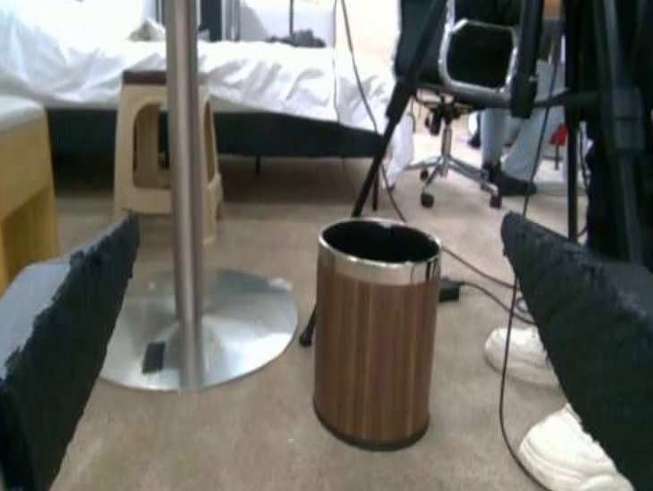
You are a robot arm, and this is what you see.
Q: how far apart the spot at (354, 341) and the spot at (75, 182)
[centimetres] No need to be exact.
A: 178 cm.
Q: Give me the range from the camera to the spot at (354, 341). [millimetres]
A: 768 mm.
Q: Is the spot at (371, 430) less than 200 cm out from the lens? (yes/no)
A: Yes.
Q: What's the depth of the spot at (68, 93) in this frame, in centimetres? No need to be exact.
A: 184 cm.
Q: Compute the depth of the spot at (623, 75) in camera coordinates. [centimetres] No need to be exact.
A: 65 cm.
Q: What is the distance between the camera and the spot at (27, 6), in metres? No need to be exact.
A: 1.78 m.
